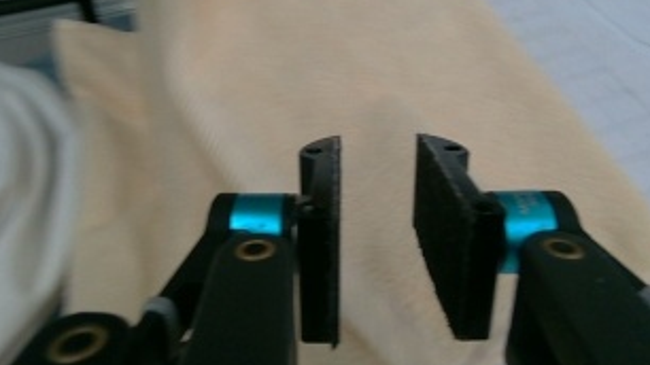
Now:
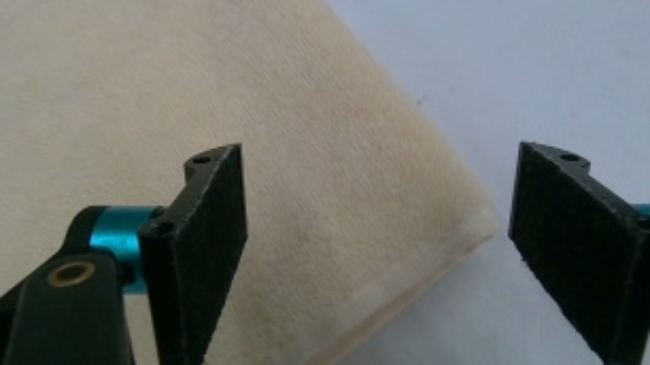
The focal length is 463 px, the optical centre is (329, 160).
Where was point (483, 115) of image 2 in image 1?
out of view
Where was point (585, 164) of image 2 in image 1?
on the gripper
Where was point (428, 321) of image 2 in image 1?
out of view
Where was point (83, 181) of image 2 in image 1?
[581, 109]
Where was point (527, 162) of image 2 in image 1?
on the gripper
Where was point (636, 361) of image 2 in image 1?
on the gripper
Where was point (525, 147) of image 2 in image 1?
on the gripper
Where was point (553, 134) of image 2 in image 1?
out of view
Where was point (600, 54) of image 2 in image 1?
out of view
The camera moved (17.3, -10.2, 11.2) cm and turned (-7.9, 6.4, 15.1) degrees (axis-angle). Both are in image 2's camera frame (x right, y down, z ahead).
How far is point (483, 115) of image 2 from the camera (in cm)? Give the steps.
Same point in image 1: out of view, so can't triangulate
Estimated depth ≈ 15.2 cm
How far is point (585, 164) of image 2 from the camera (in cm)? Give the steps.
Same point in image 1: it moves with the camera, so can't triangulate
Estimated depth ≈ 8.8 cm
